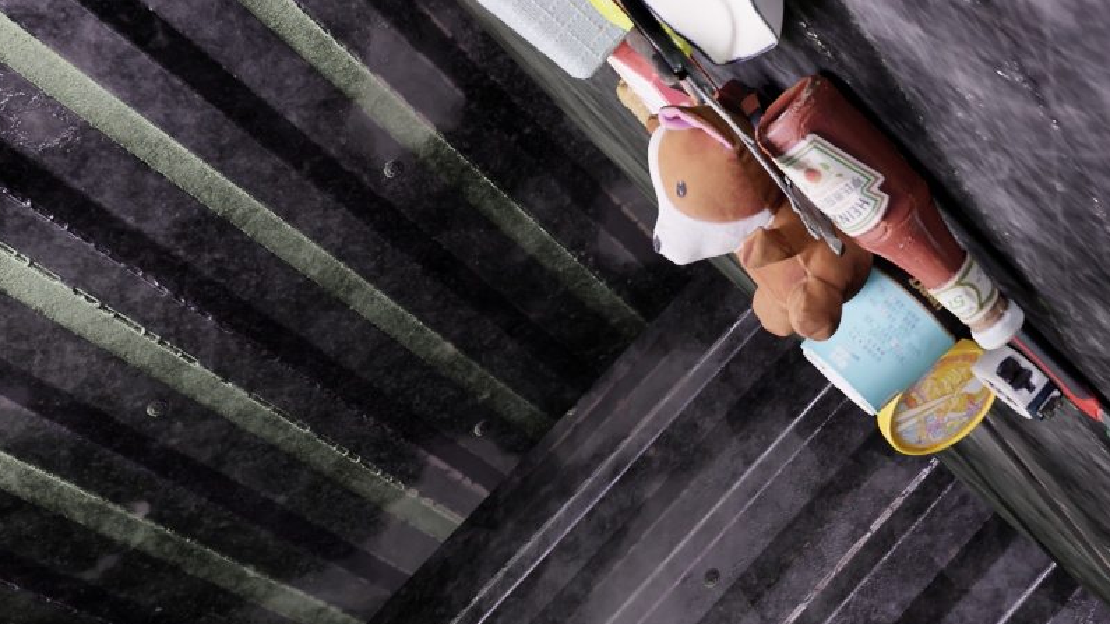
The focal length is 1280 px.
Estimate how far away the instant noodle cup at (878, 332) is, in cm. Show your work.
Edge pixels: (919, 299), (834, 386)
Actual span: about 9.4 cm
Span in the image = sqrt((919 - 834)^2 + (386 - 299)^2) = 122 px
Depth = focal length * actual span / span in the image = 1280 * 9.4 / 122 = 98.6 cm
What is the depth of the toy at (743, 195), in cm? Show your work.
Edge pixels: (649, 119), (849, 301)
Actual span: about 19.7 cm
Span in the image = sqrt((849 - 649)^2 + (301 - 119)^2) = 270 px
Depth = focal length * actual span / span in the image = 1280 * 19.7 / 270 = 93.4 cm
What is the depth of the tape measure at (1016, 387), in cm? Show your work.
Edge pixels: (982, 353), (1048, 409)
Actual span: about 7.0 cm
Span in the image = sqrt((1048 - 982)^2 + (409 - 353)^2) = 87 px
Depth = focal length * actual span / span in the image = 1280 * 7.0 / 87 = 103.0 cm
